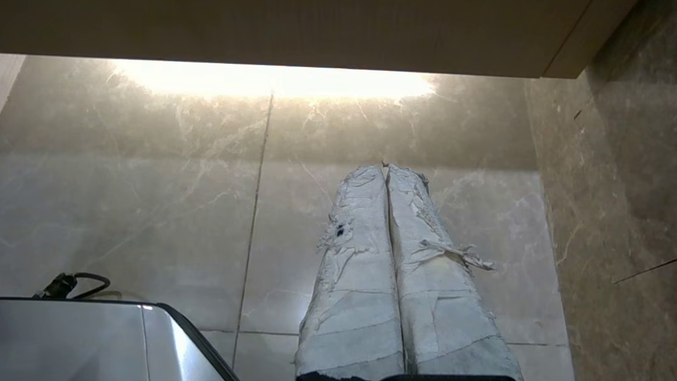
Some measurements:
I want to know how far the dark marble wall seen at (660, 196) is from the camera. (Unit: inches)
19.6 inches
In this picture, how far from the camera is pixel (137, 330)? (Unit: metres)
0.448 metres
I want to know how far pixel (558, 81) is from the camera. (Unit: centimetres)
75.1 centimetres
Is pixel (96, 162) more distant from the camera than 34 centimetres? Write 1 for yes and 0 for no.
1
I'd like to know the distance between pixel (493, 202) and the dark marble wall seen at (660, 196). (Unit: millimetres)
290 millimetres
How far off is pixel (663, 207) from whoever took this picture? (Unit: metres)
0.494 metres
